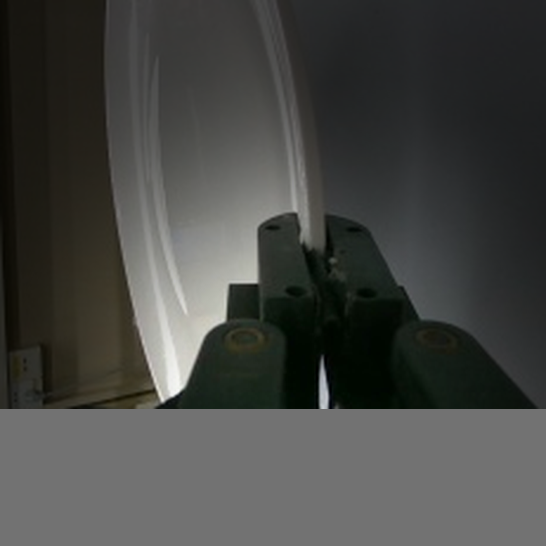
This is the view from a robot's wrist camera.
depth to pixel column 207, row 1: 18 centimeters
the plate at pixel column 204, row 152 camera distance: 21 centimeters
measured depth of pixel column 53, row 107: 132 centimeters
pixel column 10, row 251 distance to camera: 129 centimeters
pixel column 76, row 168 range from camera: 136 centimeters
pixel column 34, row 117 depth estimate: 130 centimeters
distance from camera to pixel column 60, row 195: 134 centimeters
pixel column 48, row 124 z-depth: 132 centimeters
